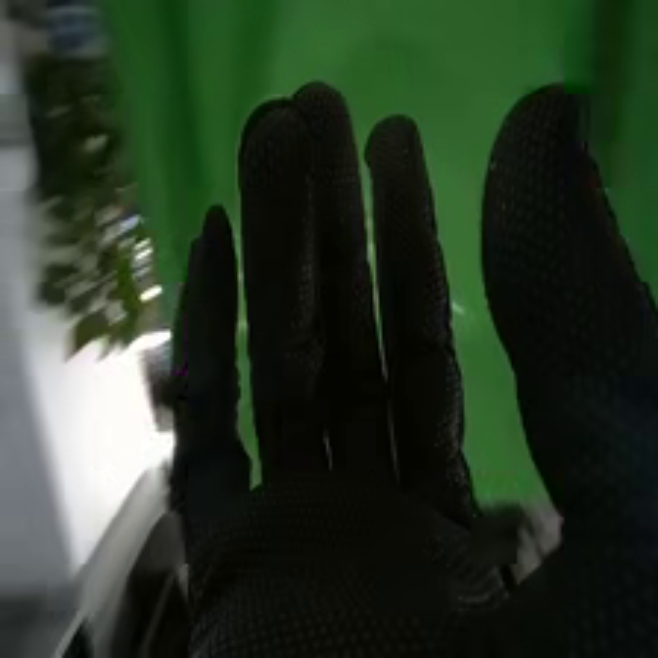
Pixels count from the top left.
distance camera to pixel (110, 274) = 2528 millimeters.
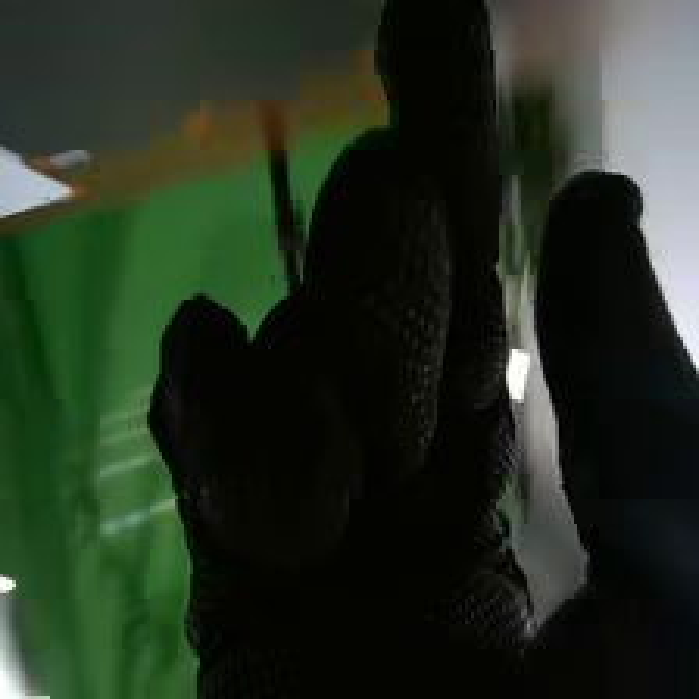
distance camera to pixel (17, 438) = 1130 millimeters.
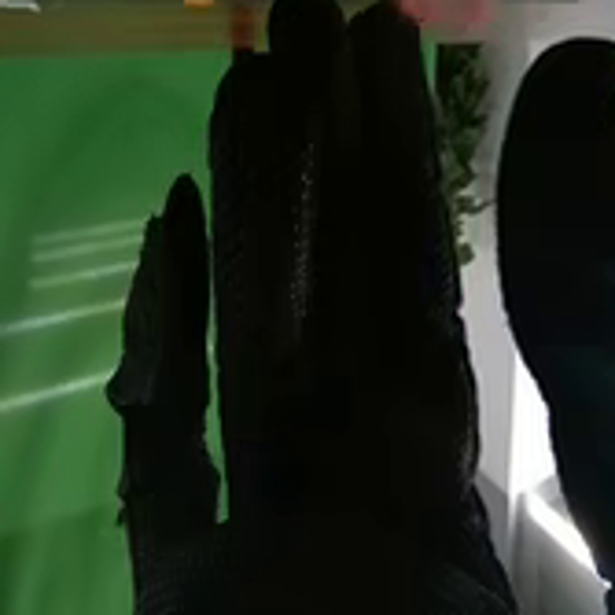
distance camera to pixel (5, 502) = 1123 millimeters.
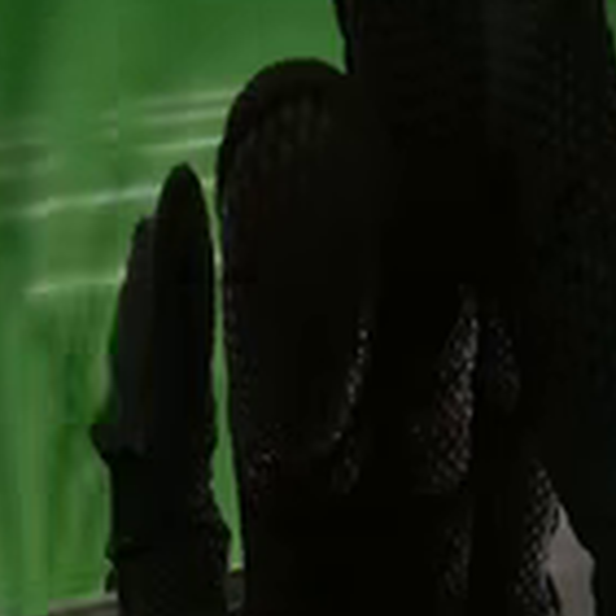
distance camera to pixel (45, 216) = 1207 millimeters.
